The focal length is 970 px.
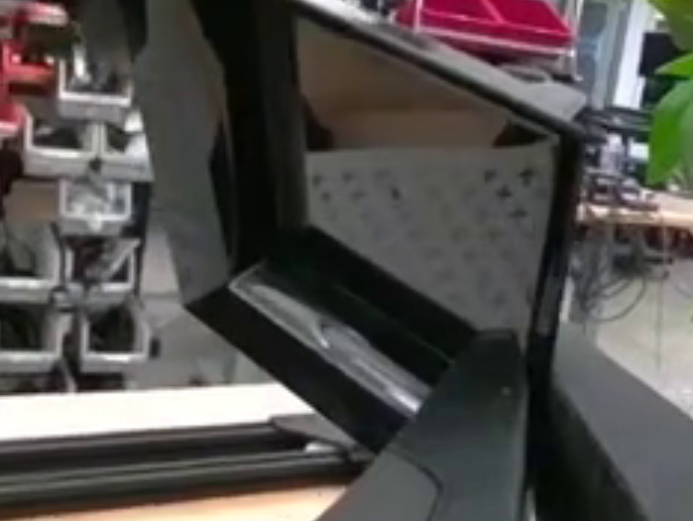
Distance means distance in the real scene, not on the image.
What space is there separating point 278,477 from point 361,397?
0.583 metres

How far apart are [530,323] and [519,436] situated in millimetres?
27

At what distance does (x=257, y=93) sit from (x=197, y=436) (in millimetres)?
599

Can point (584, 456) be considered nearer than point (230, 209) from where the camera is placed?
Yes

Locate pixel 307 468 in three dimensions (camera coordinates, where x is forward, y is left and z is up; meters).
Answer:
(0.704, 0.026, -0.148)

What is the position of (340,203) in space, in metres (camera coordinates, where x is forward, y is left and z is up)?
(0.133, 0.001, 0.008)

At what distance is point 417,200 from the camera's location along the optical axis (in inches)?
4.76

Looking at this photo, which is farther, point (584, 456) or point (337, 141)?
point (337, 141)

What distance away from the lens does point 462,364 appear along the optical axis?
9.3 cm

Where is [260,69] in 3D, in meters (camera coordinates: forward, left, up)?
(0.137, 0.012, 0.027)

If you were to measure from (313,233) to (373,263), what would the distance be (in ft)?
0.040

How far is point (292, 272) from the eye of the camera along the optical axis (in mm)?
144

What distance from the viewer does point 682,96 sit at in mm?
264

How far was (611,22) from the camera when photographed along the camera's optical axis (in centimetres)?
487.6

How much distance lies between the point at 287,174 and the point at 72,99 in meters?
2.031

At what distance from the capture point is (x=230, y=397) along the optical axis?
83.6cm

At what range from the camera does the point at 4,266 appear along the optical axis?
2.130 metres

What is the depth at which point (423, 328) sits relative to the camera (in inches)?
5.01

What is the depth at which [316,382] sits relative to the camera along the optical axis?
13.6 centimetres

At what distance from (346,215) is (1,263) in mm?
2125
